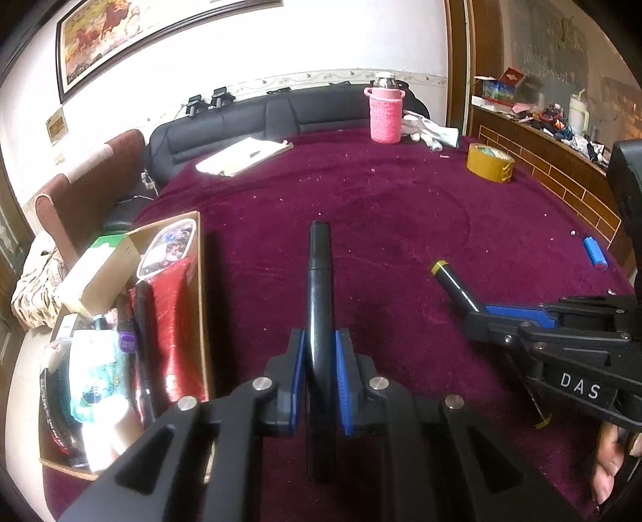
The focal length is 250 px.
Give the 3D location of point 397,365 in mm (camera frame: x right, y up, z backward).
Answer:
(58, -72, -171)

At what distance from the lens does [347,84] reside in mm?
1288

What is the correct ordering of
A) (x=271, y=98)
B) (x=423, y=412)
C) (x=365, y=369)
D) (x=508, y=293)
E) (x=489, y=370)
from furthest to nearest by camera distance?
(x=271, y=98) > (x=508, y=293) > (x=489, y=370) > (x=365, y=369) > (x=423, y=412)

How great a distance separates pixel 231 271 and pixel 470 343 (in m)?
0.249

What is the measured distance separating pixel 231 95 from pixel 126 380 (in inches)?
69.00

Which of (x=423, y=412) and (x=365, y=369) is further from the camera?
(x=365, y=369)

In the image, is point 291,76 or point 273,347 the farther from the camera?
point 291,76

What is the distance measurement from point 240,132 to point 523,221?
144.7cm

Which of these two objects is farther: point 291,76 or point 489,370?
point 291,76

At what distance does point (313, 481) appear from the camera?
80mm

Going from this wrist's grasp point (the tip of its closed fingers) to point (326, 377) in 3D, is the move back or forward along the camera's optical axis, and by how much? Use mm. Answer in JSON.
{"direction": "back", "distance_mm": 30}

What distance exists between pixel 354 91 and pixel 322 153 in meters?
1.149

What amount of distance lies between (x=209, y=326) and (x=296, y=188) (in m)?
0.267

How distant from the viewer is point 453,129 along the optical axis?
1.623 feet

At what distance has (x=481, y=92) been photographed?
892mm

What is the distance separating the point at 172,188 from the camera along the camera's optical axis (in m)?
0.460

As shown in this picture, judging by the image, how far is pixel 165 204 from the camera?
402 mm

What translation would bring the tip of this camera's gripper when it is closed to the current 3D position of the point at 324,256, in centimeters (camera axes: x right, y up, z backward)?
(0.3, 4.2, -0.5)

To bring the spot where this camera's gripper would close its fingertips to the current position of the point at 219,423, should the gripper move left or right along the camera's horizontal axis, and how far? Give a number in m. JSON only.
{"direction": "left", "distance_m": 0.031}

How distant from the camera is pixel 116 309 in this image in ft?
0.603

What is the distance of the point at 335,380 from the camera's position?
3.99 inches

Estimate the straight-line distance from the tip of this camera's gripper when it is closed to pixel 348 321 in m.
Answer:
0.078

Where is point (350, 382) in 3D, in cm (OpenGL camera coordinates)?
(1.0, -3.8, -7.8)

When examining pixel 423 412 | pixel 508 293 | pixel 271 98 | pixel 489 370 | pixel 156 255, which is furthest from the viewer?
pixel 271 98

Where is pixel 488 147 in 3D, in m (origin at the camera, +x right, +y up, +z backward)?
(0.394, 0.289, -0.425)

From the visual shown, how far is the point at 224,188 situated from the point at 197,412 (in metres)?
0.433

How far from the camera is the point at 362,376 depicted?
0.271 feet
